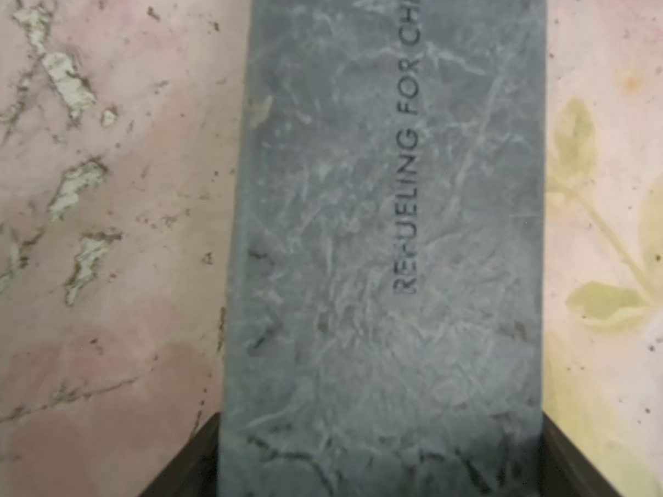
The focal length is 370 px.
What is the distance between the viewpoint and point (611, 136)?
0.11m

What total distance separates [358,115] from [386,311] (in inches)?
1.41

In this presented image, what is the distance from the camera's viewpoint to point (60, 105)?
0.10 metres

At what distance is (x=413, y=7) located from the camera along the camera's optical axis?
71 millimetres

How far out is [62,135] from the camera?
0.11 meters

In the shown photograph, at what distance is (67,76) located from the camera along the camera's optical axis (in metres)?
0.10

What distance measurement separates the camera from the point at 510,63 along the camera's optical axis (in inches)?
2.84

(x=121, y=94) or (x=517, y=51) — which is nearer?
(x=517, y=51)

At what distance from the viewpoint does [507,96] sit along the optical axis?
72 mm

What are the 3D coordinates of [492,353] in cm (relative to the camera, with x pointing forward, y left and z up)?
(7.2, -3.2, -1.9)

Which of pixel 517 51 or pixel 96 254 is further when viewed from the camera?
pixel 96 254

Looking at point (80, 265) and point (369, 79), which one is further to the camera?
point (80, 265)

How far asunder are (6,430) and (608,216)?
0.18 m

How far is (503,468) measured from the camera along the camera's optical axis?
7.2 cm

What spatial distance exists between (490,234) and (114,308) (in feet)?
0.32

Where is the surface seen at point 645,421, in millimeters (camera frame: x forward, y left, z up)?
(107, -98, -50)

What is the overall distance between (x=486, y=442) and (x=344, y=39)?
0.261ft

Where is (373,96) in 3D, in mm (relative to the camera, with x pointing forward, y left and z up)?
(71, -9, 28)

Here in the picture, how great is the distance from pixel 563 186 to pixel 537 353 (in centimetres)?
5.9

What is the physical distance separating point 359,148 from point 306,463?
0.06m

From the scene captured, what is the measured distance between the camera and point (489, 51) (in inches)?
2.83
